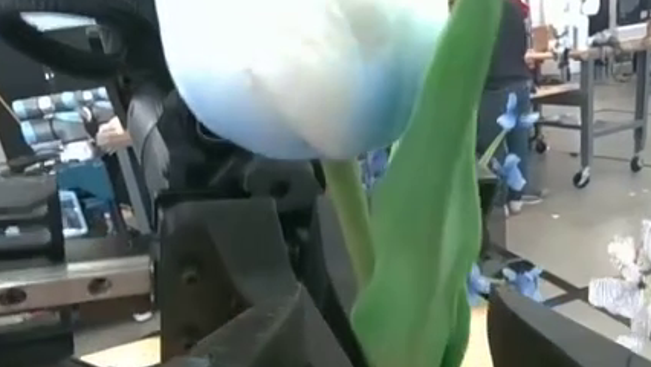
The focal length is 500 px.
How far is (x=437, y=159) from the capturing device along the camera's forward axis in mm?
81

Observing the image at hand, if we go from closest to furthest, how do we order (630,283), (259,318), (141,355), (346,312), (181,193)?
(259,318), (346,312), (181,193), (630,283), (141,355)

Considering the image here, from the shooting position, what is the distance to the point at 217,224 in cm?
12.7

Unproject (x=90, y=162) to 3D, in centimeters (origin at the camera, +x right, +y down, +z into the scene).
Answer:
(-116.7, -9.8, 252.6)

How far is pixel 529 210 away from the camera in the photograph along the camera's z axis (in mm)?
3243

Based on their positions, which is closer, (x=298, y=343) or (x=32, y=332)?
(x=298, y=343)

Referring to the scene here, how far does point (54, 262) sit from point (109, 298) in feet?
0.06

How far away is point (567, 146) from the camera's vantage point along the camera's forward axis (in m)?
4.12

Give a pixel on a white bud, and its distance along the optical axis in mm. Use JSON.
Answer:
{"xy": [297, 45], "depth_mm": 82}

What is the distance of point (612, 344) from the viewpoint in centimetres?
7.2

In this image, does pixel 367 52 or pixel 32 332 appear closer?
pixel 367 52

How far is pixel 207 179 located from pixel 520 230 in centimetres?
306.1

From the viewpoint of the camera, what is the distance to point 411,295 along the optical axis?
87 millimetres

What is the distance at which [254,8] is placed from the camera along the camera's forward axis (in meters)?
0.08

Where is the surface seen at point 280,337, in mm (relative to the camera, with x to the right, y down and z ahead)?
(-7, 25, 79)

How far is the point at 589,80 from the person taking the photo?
334.9 centimetres

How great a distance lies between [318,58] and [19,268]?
0.337 feet

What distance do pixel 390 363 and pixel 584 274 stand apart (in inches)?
101.13
